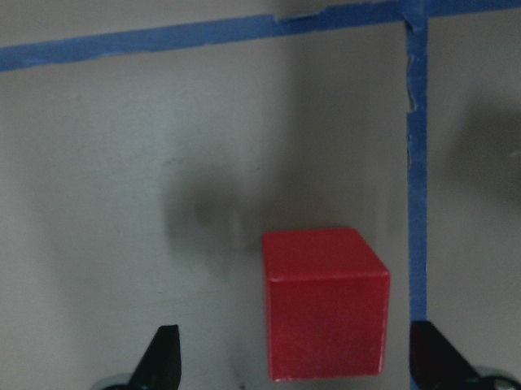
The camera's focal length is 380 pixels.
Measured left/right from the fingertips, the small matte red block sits 13 mm right.
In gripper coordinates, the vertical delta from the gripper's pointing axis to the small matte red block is 25 mm up.
